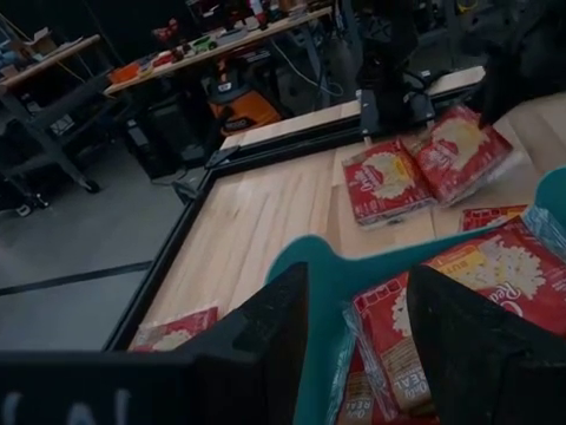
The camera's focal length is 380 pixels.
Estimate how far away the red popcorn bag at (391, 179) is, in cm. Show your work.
Physical size ≈ 10.3 cm
Endpoints: (350, 199), (416, 168)
Apparent size = √((416 − 350)² + (199 − 168)²) = 73 px
Depth = focal length × physical size ÷ apparent size = 380 × 10.3 ÷ 73 = 53.6 cm
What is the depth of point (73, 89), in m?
3.646
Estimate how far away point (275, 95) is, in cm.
309.7
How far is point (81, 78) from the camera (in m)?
3.712
